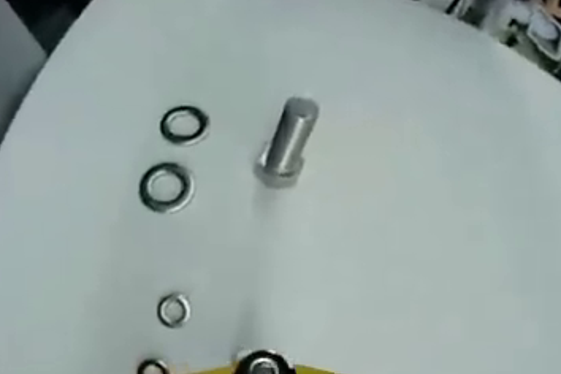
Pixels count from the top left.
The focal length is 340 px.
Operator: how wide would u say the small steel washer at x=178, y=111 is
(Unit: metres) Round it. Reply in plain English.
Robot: Something like 0.04 m.
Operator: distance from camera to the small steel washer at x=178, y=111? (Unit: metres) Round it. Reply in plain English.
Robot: Roughly 0.24 m from the viewpoint.
